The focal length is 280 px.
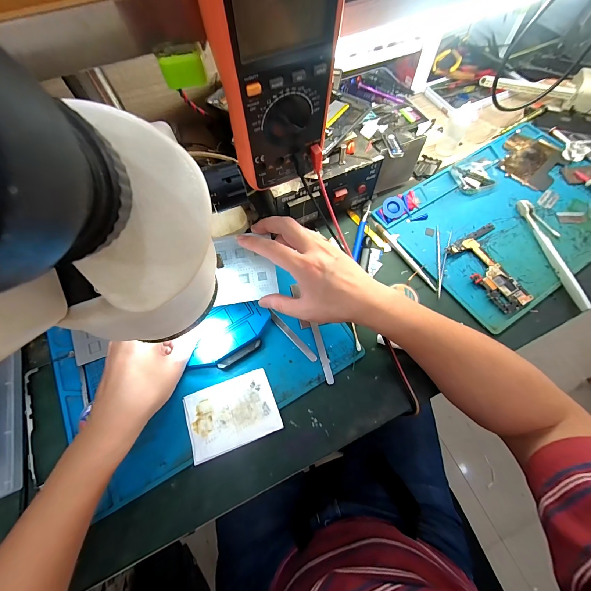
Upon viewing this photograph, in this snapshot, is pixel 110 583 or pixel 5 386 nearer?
pixel 5 386

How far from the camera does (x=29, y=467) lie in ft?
1.000

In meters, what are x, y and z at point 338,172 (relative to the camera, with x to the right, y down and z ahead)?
(0.058, -0.165, 0.374)

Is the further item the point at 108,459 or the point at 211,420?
the point at 211,420

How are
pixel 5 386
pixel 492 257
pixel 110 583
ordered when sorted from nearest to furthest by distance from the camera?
pixel 5 386
pixel 492 257
pixel 110 583

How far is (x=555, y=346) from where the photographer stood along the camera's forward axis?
1.101 meters

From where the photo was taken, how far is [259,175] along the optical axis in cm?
28.0

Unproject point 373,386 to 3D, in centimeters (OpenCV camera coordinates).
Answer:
(9.5, 11.1, 33.9)

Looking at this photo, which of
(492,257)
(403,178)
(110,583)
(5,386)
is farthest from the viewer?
(110,583)

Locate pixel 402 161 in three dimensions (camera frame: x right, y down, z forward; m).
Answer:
(0.167, -0.210, 0.435)

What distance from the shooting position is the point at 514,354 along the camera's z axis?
292 millimetres

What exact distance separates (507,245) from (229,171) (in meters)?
0.425

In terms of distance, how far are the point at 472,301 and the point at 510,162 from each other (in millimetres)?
300

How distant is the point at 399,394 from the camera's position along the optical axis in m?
0.333

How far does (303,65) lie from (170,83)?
101mm

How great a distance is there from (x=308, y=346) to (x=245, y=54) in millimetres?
290

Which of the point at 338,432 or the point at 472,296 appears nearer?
the point at 338,432

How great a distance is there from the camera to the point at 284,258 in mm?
282

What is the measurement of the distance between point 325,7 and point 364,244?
273 millimetres

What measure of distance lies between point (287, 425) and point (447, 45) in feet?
2.690

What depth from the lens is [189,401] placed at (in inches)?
12.93

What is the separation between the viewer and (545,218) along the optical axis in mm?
432

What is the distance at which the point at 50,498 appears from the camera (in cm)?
21.6
